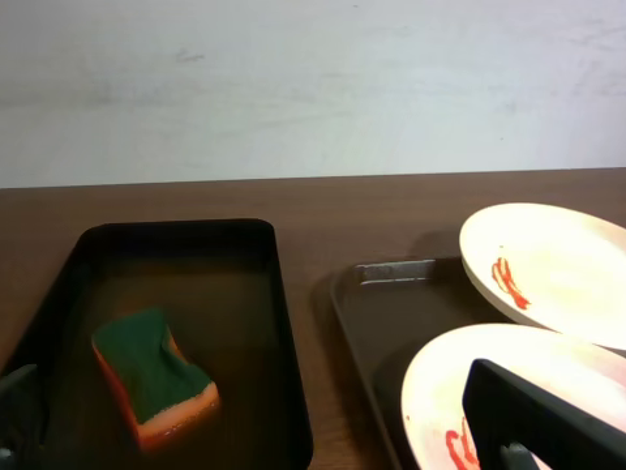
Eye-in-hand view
**need to line the fingers up with the sponge located at (163,391), which way, left or right?**
left

**Does the brown tray located at (404,300) lie on the left-hand or right-hand side of the gripper?**
right

**Quick one: fingertip distance to the white plate located at (592,274)? In mm, please.**
431 mm

**Tell me if the black tray located at (196,268) is further right than the fingers. Yes or no?**
no

